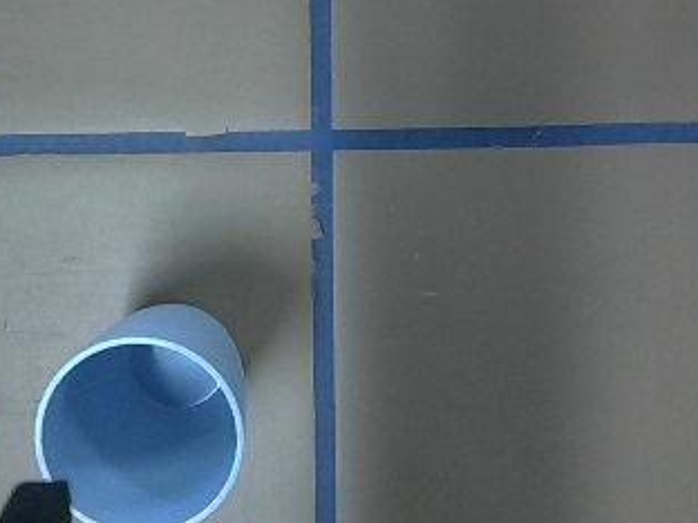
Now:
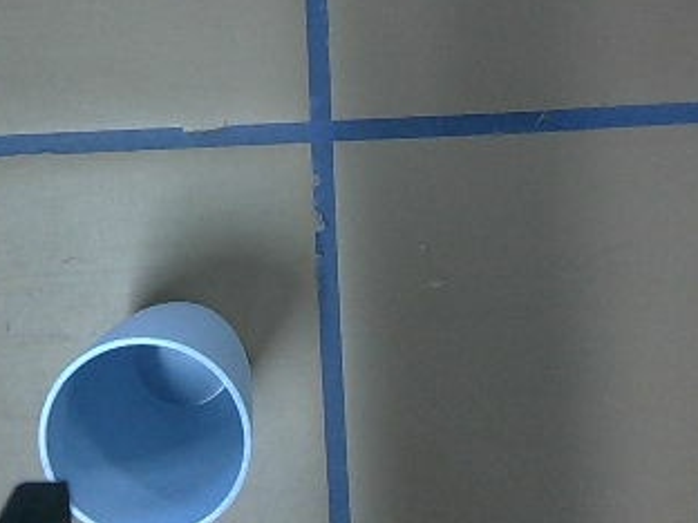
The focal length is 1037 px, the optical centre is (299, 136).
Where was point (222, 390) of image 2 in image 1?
[216, 391]
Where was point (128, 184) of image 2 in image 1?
[128, 186]
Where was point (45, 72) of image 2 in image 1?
[50, 74]
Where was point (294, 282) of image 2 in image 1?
[288, 288]
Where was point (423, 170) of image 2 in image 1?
[419, 182]
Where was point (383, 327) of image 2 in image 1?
[375, 335]
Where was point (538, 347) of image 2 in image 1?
[527, 359]
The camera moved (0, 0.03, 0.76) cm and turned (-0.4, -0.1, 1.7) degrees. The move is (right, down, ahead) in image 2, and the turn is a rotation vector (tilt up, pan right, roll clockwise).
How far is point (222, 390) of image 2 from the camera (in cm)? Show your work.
Match in image 1: (216, 391)
Lens distortion: small
Corrected for the turn = (216, 391) rotated by (0.4, 0.1, -1.7) degrees = (225, 386)
Disparity in y = 386 - 390 = -4 px, too small to triangulate
Depth by eye ≈ 48.1 cm
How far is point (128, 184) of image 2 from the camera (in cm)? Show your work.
Match in image 1: (128, 186)
Lens distortion: small
Corrected for the turn = (128, 186) rotated by (0.4, 0.1, -1.7) degrees = (131, 184)
Disparity in x = 131 - 128 = 3 px, too small to triangulate
Depth by eye ≈ 47.6 cm
